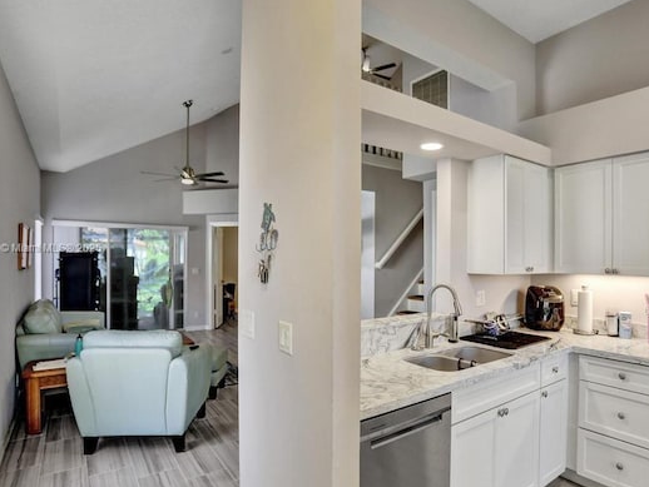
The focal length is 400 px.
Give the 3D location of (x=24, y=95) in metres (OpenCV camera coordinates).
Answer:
(-2.68, -1.32, 3.72)

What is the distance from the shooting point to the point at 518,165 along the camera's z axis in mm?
2945

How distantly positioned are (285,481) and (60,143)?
5.40m

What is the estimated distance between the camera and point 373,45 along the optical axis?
6.09m

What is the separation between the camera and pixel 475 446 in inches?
81.4

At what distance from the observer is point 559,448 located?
8.65ft

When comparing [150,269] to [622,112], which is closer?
[622,112]

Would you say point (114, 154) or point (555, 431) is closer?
point (555, 431)

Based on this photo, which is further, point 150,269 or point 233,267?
point 233,267

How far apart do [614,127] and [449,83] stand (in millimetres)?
1492

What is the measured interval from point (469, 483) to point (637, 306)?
2000 millimetres

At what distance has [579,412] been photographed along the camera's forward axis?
2.66m

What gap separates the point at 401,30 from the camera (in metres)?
2.52

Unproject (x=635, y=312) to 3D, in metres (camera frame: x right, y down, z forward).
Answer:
(2.36, 0.52, 2.94)

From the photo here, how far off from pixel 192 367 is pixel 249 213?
1788 millimetres

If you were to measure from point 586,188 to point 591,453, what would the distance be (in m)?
1.88

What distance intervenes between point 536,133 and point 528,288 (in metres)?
1.30

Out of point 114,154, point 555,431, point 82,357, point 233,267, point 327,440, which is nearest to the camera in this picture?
point 327,440

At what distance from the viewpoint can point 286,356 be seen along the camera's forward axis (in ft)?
5.48

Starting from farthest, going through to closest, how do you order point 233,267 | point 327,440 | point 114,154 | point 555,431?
point 233,267
point 114,154
point 555,431
point 327,440

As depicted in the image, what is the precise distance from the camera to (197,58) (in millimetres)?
4095

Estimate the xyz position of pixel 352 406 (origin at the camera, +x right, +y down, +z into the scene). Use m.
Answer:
(0.10, 0.59, 1.44)

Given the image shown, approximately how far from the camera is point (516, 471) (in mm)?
2311
